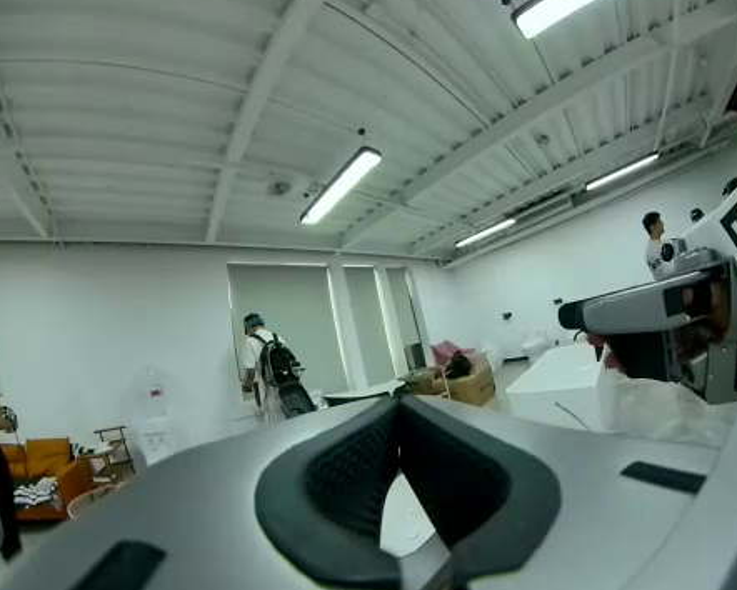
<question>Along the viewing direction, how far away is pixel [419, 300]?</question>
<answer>488.7 centimeters</answer>
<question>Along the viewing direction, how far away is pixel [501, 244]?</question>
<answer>454.1 centimeters</answer>
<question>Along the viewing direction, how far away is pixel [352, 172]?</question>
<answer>181.1 centimeters</answer>
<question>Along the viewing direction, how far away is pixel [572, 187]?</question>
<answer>317.7 centimeters</answer>
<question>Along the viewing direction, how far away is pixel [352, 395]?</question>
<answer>298.1 centimeters</answer>
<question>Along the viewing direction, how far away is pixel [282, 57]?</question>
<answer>96.0 centimeters</answer>
